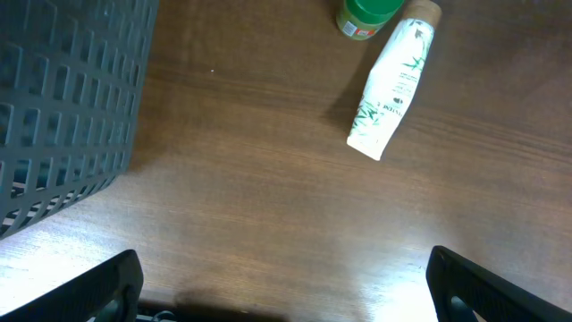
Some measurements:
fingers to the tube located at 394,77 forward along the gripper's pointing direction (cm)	32.8
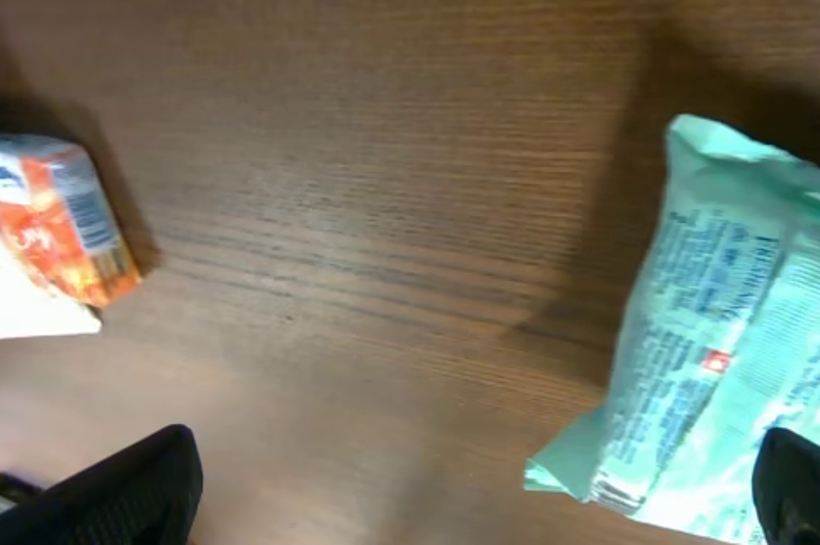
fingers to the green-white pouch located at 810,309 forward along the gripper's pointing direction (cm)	2.7
